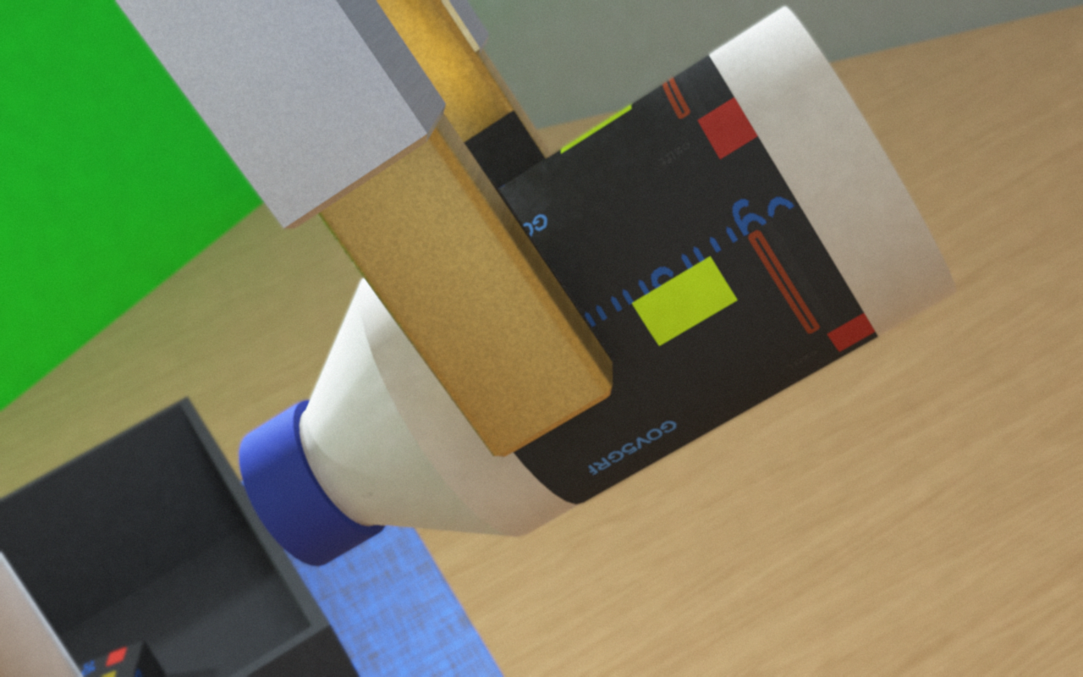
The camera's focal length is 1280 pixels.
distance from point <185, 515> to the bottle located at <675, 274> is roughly 0.854 m
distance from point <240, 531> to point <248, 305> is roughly 2.953 m
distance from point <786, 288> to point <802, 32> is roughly 0.041 m
